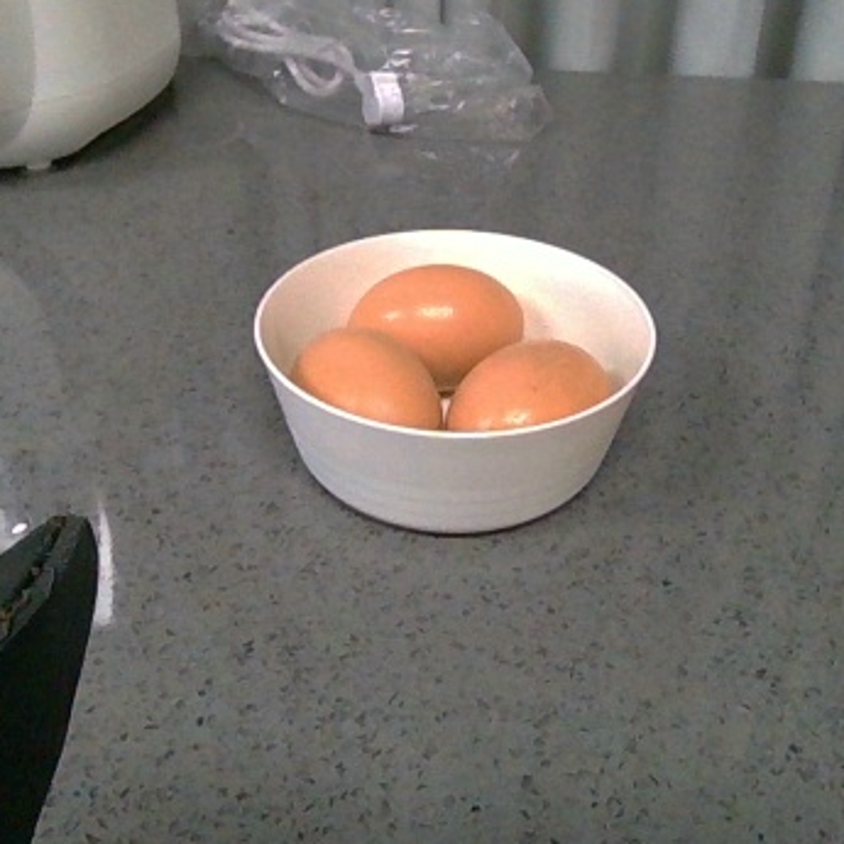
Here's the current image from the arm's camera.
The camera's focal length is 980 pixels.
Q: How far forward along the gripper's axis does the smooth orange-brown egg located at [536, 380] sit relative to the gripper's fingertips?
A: around 149 millimetres
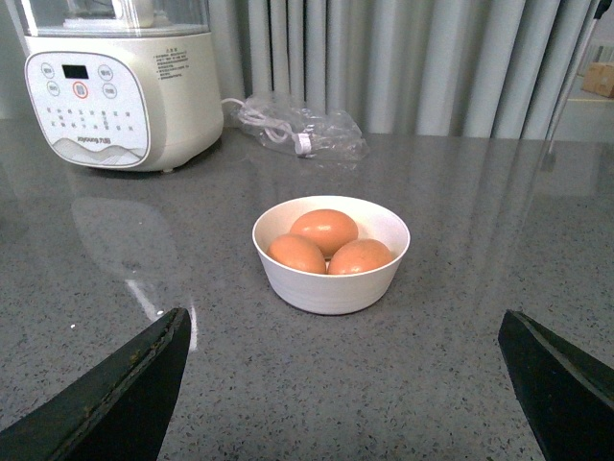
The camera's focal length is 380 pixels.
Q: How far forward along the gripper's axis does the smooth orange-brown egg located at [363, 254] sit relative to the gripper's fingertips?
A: around 148 millimetres
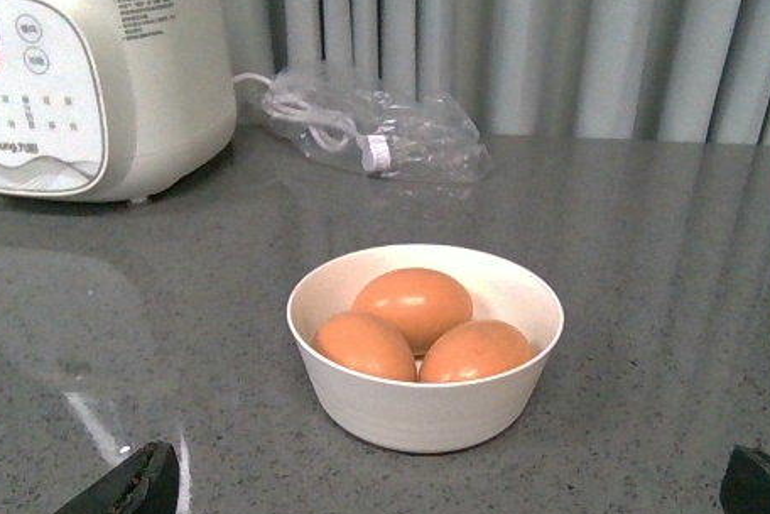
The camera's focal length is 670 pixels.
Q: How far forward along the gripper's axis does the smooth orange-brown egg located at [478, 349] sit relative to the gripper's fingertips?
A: around 149 millimetres
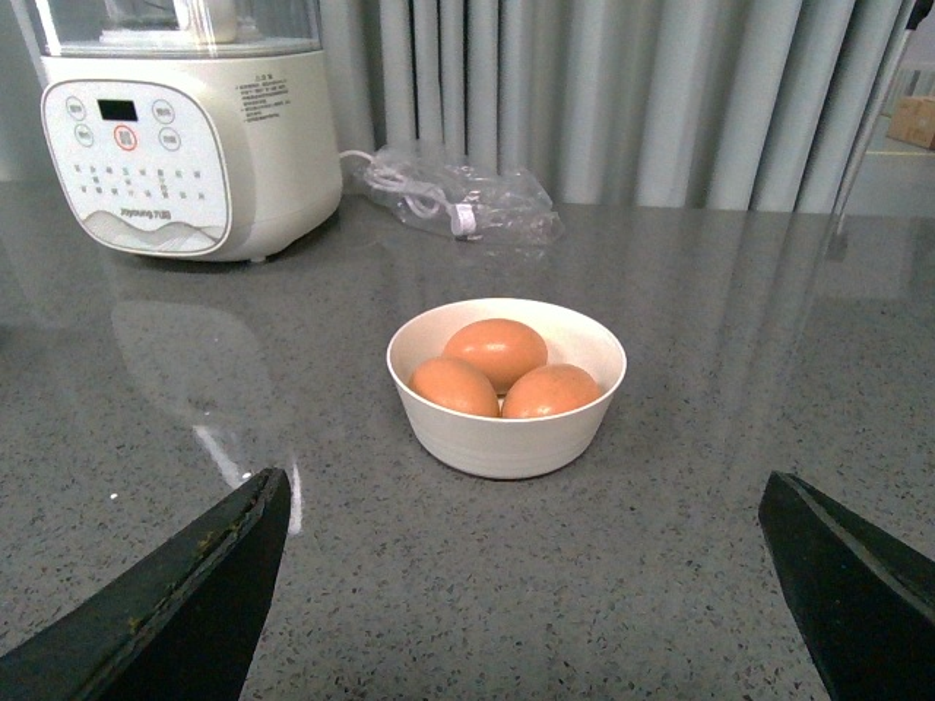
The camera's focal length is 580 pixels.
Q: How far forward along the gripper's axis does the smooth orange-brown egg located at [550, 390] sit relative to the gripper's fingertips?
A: around 147 millimetres
